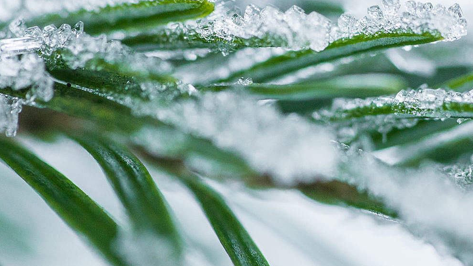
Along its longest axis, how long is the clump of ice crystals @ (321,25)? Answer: approximately 1.6 centimetres
